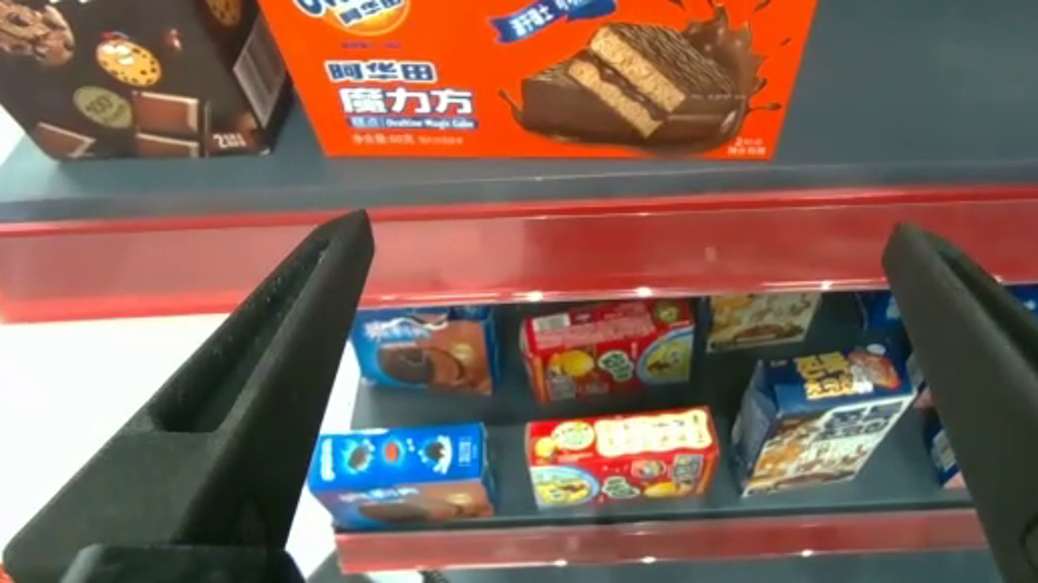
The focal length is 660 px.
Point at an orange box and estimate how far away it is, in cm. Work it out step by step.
Location: (497, 35)
Endpoints: (274, 33), (807, 33)
Size in the image = 807 − 274 = 533 px
True size ≈ 15.5 cm
Distance = focal length × true size ÷ size in the image = 660 × 15.5 ÷ 533 = 19.2 cm
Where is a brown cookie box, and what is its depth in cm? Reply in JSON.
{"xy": [95, 9], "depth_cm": 18.0}
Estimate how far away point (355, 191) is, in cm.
22.0
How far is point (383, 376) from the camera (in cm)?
55.7
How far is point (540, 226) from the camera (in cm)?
21.8
